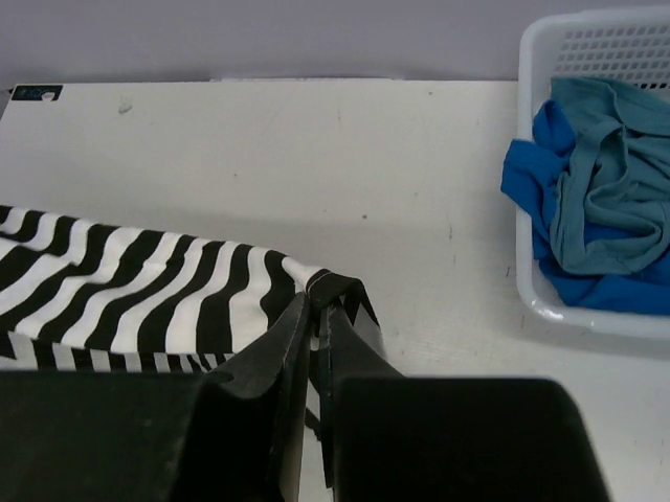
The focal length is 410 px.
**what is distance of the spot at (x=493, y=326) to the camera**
approx. 18.6 inches

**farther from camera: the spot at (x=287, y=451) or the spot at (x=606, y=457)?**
the spot at (x=606, y=457)

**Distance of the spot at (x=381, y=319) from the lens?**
approx. 19.7 inches

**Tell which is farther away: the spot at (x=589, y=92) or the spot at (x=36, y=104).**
the spot at (x=36, y=104)

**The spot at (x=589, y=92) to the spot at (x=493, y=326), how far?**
approx. 12.1 inches

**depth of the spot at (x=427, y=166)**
approx. 21.6 inches

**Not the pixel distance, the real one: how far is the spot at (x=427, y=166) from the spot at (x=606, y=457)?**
approx. 15.1 inches

